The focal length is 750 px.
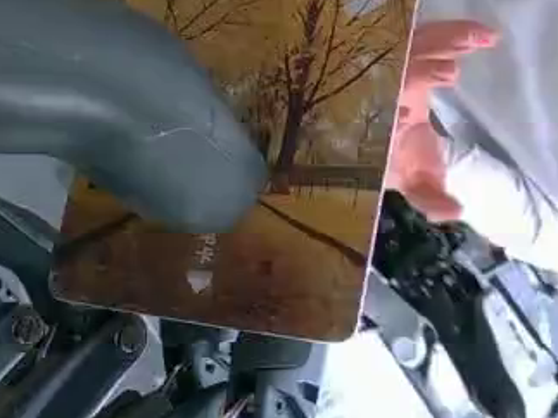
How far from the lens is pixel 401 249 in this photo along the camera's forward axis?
2.021 metres

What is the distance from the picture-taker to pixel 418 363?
72.02 inches

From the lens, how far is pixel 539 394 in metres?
1.944

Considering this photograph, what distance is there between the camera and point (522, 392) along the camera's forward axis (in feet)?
6.232

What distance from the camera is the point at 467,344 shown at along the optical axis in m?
1.908

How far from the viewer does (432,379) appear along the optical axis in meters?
1.845
